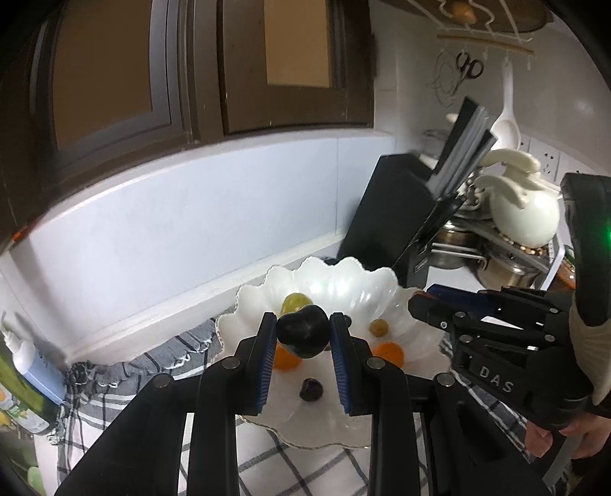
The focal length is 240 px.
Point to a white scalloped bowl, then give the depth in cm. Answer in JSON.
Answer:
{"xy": [344, 282], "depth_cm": 36.7}

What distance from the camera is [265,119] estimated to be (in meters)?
0.340

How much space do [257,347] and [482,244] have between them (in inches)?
19.09

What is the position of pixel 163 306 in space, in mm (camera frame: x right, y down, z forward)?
(-216, 73, 313)

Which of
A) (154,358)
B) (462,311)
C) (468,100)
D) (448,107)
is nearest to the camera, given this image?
(462,311)

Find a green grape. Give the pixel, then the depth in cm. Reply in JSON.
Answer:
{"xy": [295, 301], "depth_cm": 32.4}

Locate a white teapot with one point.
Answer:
(523, 206)

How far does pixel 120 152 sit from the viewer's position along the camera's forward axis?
10.74 inches

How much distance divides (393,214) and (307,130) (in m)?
0.220

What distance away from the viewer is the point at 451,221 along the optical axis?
382 mm

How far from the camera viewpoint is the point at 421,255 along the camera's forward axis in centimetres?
34.4

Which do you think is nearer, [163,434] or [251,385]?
[163,434]

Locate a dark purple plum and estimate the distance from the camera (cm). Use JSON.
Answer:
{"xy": [304, 331], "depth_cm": 11.3}

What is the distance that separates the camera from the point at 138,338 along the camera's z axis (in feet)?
0.943

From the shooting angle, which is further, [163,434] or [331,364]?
[331,364]

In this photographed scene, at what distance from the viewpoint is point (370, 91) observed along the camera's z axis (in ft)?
1.404

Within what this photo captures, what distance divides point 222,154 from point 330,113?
0.856 feet

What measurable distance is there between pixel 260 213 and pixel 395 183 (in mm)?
203

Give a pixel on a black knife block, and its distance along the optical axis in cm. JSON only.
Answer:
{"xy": [397, 214], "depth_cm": 30.7}

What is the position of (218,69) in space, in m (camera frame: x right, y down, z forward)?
(-0.129, -0.291, 0.254)

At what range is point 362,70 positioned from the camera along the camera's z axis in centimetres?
38.5

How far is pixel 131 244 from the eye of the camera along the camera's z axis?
0.247 m

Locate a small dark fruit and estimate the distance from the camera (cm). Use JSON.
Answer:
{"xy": [311, 389], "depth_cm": 23.7}
